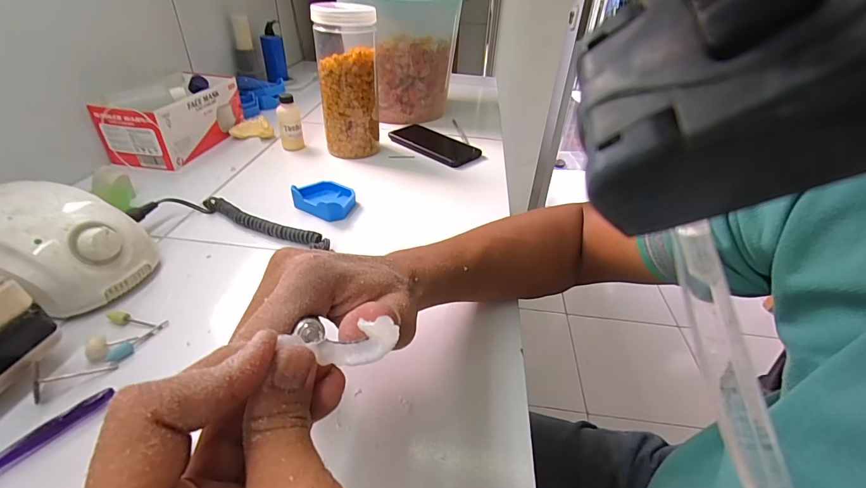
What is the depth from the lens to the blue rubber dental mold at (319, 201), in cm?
50.9
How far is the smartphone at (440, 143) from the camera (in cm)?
69.9
